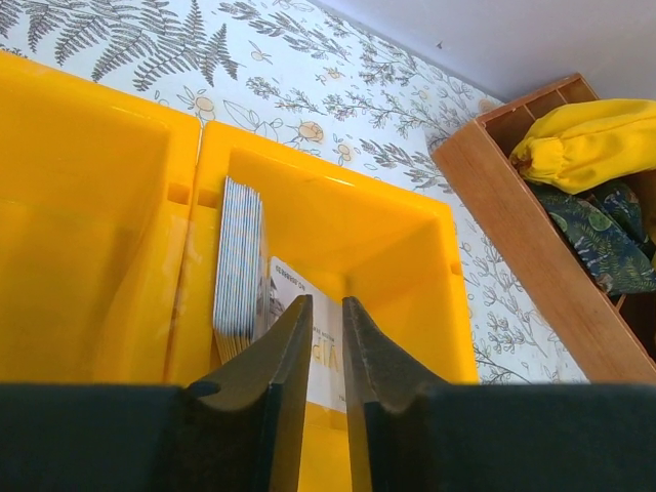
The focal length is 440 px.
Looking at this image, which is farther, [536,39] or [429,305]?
[536,39]

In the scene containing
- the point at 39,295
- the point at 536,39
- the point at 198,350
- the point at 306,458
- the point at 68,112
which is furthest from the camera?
the point at 536,39

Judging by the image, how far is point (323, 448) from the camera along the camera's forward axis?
0.684 feet

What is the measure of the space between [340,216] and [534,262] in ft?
0.656

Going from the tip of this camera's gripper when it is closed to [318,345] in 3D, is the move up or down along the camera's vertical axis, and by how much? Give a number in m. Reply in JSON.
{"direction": "down", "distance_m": 0.031}

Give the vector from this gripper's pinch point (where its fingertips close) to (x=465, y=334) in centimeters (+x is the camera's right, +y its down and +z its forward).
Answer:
(5.8, 1.7, 3.4)

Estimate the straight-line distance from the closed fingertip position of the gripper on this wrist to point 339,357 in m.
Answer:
0.091

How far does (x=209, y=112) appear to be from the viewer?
268 mm

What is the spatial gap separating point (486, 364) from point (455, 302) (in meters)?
0.127

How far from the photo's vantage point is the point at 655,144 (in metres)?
0.304

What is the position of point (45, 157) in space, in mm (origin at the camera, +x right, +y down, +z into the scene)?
(-109, -34, 171)

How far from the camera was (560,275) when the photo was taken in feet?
1.060

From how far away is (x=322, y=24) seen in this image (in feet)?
1.208

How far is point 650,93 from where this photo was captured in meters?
0.516

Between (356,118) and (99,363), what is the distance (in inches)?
9.60

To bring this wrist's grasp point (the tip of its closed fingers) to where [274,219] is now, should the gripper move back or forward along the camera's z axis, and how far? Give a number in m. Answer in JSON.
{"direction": "forward", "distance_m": 0.055}

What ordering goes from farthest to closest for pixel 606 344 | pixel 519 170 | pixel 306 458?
pixel 519 170
pixel 606 344
pixel 306 458

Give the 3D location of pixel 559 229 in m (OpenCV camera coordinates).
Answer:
(0.169, -0.012, 0.317)

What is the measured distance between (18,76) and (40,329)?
0.310 feet

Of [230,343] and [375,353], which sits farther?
[230,343]

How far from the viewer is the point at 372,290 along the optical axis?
0.239 m

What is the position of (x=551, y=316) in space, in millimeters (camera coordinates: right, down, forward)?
(176, 55, 341)

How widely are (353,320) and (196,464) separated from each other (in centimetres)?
8.3

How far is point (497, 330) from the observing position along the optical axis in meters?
0.312

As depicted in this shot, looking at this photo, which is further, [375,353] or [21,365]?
[21,365]

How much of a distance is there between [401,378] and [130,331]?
0.256 feet

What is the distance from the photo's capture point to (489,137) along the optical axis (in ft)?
1.059
